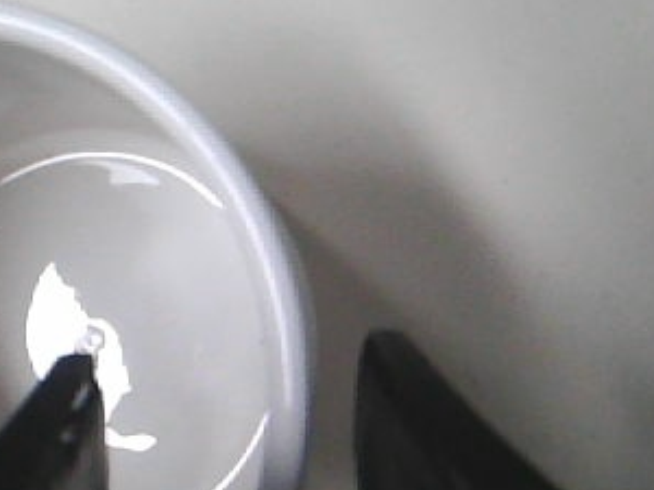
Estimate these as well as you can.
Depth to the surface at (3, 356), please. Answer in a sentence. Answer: The estimated depth of the surface at (3, 356) from the camera is 20.9 cm.
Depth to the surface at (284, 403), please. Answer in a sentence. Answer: The estimated depth of the surface at (284, 403) from the camera is 12.7 cm.
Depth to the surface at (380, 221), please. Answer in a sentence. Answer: The estimated depth of the surface at (380, 221) from the camera is 21.2 cm.
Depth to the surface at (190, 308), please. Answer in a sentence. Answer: The estimated depth of the surface at (190, 308) from the camera is 20.8 cm.
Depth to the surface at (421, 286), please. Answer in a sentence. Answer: The estimated depth of the surface at (421, 286) from the camera is 21.1 cm.
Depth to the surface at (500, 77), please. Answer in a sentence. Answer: The estimated depth of the surface at (500, 77) from the camera is 21.2 cm.
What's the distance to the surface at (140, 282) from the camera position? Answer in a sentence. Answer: Seen from the camera, the surface at (140, 282) lies at a depth of 20.8 cm.
